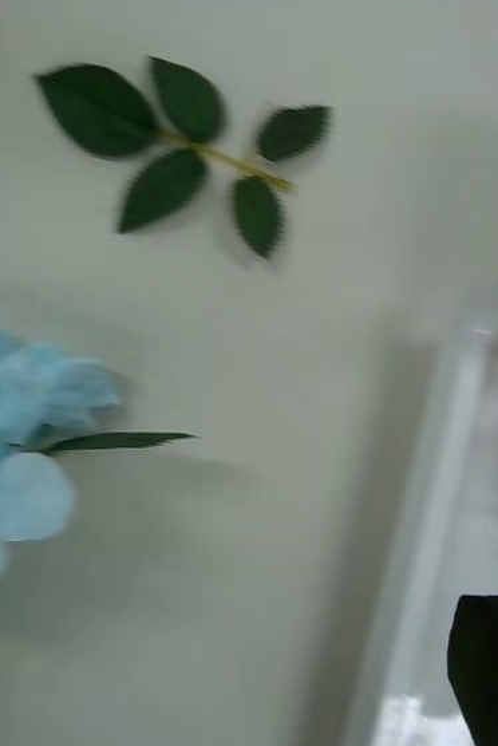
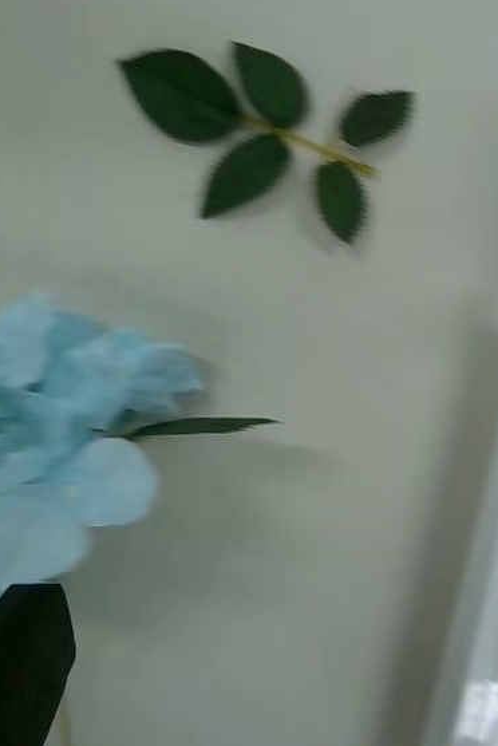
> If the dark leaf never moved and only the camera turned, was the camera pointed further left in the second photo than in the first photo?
yes
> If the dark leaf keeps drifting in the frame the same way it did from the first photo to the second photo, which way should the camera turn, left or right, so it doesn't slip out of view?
right
